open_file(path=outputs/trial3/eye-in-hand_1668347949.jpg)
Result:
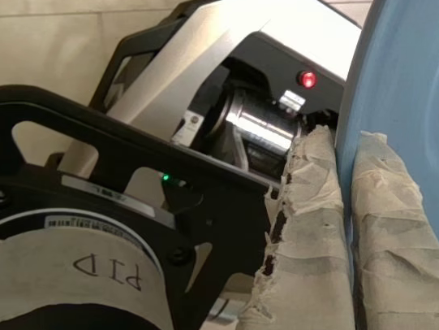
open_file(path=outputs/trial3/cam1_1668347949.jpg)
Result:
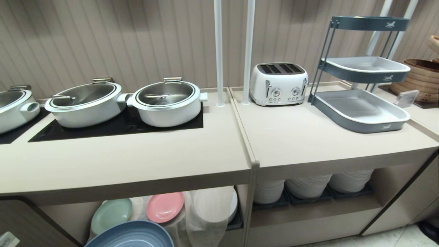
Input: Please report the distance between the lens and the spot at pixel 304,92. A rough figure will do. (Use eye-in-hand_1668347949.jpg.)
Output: 884 millimeters
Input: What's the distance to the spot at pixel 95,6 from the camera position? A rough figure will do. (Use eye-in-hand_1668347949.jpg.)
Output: 1029 millimeters
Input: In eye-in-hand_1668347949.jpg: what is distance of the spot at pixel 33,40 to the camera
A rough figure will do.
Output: 1035 millimeters
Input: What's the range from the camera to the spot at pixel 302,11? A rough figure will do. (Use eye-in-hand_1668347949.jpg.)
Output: 838 millimeters
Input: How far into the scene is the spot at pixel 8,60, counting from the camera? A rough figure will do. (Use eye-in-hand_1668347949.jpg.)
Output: 1041 millimeters
